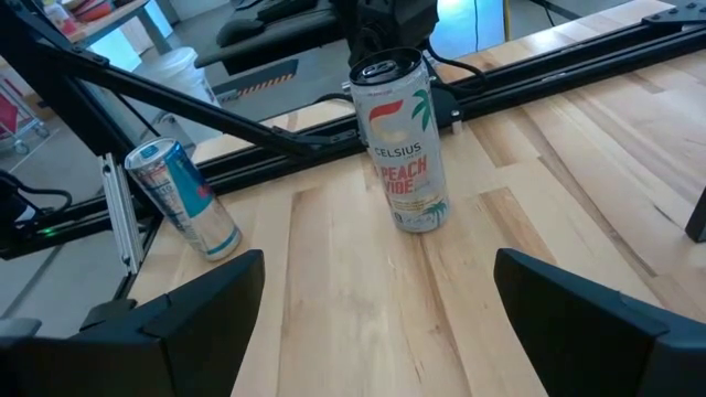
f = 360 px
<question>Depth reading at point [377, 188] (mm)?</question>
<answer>405</answer>
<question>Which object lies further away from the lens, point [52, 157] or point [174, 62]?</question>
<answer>point [52, 157]</answer>
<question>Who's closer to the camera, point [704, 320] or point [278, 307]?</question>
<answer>point [704, 320]</answer>
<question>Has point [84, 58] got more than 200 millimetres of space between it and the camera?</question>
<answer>yes</answer>
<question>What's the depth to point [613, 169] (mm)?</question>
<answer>323</answer>
